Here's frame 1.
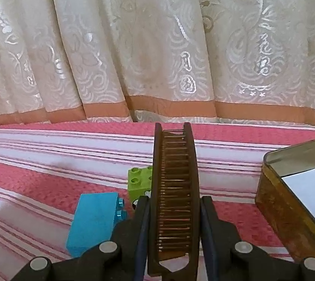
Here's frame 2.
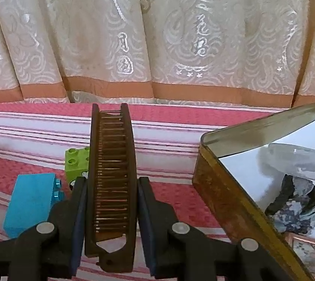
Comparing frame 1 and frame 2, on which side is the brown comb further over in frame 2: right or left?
left
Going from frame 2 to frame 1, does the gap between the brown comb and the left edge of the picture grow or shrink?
grow
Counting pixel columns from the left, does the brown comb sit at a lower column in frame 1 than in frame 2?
no
